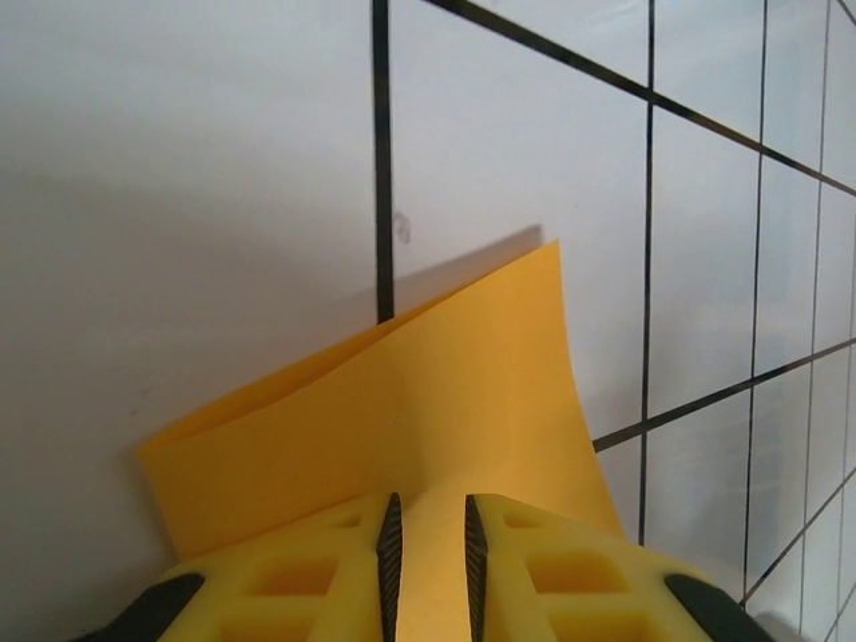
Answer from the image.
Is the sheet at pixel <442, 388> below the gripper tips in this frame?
No.
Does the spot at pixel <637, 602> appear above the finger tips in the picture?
No.
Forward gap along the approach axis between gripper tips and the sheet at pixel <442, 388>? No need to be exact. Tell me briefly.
2 cm from the fingertips.
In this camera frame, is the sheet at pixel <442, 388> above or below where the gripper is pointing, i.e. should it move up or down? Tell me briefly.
Up, as the camera sees it.
